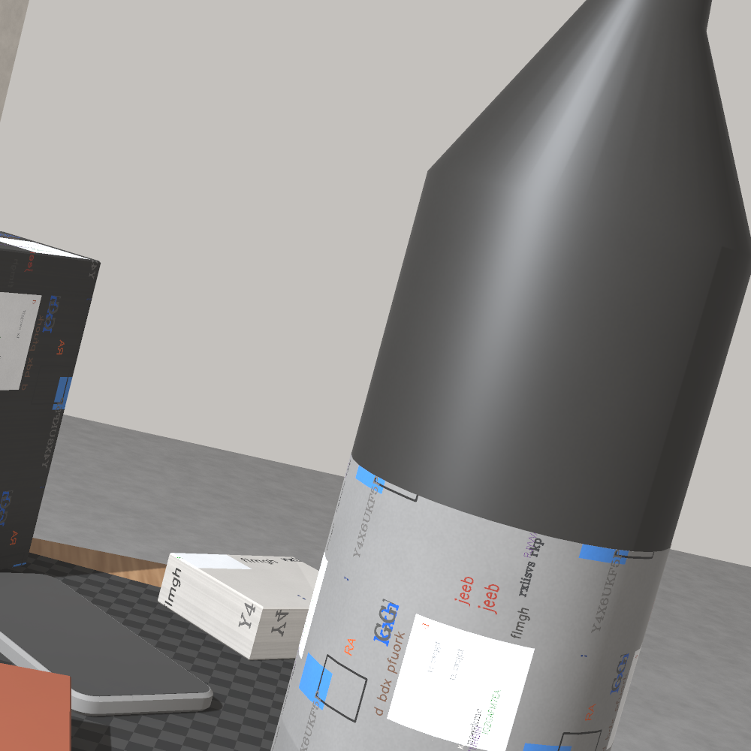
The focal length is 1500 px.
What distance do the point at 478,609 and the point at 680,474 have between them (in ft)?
0.206

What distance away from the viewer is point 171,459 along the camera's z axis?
4.740 meters

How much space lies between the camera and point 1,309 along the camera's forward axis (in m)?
0.680

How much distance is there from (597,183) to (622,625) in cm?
11.0

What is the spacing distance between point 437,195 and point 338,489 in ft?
15.206

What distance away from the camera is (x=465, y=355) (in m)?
0.360

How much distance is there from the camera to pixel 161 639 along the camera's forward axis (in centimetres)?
70.3

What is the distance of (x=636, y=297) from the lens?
0.352 m

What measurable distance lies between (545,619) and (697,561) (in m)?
5.263

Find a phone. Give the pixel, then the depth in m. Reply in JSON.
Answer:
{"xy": [90, 651], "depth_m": 0.636}

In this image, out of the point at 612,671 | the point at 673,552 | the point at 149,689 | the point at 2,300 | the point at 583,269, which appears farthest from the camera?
the point at 673,552

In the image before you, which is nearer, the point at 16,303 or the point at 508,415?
the point at 508,415

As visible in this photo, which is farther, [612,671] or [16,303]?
[16,303]

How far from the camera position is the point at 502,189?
35.7 centimetres

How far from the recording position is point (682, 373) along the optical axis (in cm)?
36.2

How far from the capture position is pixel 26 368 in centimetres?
71.2

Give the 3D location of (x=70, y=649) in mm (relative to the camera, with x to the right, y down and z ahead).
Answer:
(-129, 116, 632)

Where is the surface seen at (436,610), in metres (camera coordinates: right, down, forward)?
(0.015, 0.057, 0.362)
